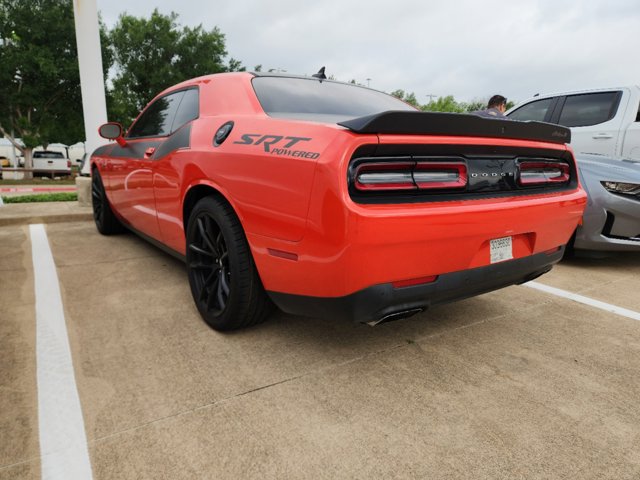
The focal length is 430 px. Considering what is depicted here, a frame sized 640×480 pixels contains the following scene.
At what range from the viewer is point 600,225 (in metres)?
3.87

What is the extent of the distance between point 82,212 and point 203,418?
17.3ft

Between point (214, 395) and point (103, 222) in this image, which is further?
point (103, 222)

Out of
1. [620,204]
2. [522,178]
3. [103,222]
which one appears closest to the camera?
[522,178]

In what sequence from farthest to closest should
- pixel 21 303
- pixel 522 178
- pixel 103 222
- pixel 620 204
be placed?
pixel 103 222
pixel 620 204
pixel 21 303
pixel 522 178

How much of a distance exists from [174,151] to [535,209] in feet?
6.99

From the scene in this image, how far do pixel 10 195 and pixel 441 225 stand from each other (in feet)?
30.3

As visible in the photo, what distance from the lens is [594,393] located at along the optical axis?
6.32ft

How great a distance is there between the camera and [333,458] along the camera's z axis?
4.93 feet

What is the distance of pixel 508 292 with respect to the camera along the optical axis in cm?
325

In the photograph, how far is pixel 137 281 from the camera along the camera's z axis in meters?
3.31

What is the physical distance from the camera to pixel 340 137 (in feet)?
5.44

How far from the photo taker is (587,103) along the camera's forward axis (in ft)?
19.2

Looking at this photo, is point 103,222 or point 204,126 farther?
point 103,222

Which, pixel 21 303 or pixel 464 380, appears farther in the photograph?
pixel 21 303

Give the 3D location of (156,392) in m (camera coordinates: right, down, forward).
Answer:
(-0.71, 0.66, 1.85)

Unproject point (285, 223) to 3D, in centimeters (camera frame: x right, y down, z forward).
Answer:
(-15, -7, 184)

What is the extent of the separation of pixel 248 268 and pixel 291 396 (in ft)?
2.17

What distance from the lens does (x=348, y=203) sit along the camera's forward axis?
161 centimetres

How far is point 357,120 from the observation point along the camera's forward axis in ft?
5.50

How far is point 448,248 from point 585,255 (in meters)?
2.99

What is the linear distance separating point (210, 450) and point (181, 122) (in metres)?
2.17

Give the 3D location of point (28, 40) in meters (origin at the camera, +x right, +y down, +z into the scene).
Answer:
(-12.75, -8.73, 18.75)
